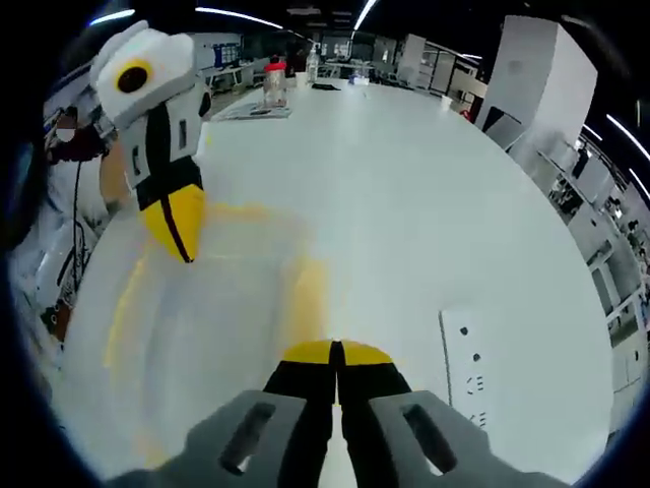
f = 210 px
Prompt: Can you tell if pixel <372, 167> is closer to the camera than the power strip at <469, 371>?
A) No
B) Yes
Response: A

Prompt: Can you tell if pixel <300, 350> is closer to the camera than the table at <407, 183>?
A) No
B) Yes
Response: B

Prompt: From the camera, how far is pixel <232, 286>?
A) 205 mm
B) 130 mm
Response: A

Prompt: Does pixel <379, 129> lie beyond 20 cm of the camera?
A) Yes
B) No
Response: A

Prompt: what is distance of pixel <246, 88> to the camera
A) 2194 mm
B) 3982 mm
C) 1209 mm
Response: B

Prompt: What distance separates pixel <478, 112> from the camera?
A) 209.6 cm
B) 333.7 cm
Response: A

